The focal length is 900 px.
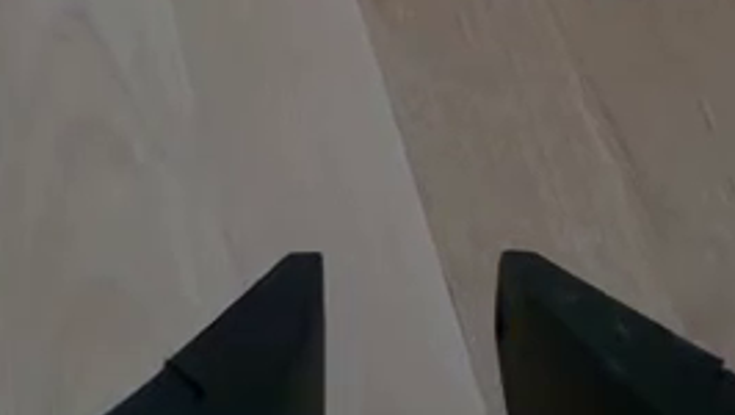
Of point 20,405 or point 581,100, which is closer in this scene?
point 20,405

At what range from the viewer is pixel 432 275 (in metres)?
0.189

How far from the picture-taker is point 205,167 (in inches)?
7.80

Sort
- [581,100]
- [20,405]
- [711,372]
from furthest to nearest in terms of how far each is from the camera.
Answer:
[581,100] > [20,405] > [711,372]

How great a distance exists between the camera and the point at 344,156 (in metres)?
0.198

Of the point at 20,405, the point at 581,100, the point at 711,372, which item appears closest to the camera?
the point at 711,372

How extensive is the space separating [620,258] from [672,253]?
0.43 inches

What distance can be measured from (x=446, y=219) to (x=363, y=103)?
0.108 ft

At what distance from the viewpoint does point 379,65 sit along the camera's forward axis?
8.11 inches

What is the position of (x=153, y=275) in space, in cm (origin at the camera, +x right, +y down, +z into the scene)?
(-4.6, 1.4, 19.0)

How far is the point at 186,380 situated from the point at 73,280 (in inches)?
5.03

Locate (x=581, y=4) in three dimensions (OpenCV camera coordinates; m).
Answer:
(0.050, -0.048, 0.210)

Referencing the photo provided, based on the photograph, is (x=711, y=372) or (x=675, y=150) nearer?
(x=711, y=372)

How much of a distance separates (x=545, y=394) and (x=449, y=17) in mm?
137

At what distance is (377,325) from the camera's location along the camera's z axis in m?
0.186

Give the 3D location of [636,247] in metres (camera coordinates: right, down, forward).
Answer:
(0.056, 0.008, 0.190)

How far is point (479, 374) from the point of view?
0.598ft

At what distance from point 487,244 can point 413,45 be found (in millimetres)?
50

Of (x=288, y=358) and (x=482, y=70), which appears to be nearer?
(x=288, y=358)

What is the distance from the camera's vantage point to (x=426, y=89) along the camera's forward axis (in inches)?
8.02

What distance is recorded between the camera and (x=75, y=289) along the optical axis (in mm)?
189

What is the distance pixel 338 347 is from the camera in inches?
7.26

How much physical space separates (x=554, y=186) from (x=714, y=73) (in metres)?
0.047
